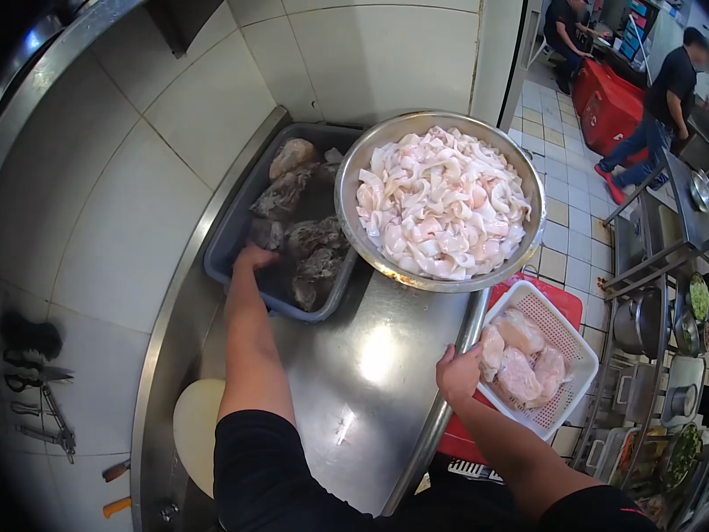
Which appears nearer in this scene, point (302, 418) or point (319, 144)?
point (302, 418)

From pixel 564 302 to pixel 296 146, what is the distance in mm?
1007

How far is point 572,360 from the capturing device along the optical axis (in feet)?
2.156

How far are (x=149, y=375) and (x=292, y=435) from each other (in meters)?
0.509

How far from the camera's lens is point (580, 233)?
131.7 cm

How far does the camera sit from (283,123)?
2.417 ft

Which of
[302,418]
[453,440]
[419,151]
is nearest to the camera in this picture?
[419,151]

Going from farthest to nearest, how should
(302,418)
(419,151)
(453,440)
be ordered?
(453,440), (302,418), (419,151)

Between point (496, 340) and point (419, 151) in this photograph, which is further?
point (496, 340)

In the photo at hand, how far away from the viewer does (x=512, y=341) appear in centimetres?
71.6

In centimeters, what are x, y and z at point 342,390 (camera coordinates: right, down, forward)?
(-3.2, 28.8, 58.7)

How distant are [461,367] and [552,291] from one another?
0.578 meters

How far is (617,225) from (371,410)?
5.934 feet

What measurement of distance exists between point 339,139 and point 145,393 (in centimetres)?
86.3

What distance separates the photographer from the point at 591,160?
1.466 m

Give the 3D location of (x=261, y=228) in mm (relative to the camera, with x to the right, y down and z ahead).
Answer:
(-248, -100, 688)

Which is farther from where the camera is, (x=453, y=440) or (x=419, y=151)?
(x=453, y=440)

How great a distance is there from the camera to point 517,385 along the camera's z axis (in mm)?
647

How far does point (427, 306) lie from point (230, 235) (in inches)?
20.56

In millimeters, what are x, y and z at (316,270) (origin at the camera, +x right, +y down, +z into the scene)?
(-83, 9, 591)

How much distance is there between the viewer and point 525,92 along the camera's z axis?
178.1 centimetres

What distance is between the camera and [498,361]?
678 mm

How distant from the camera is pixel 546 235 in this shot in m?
1.387
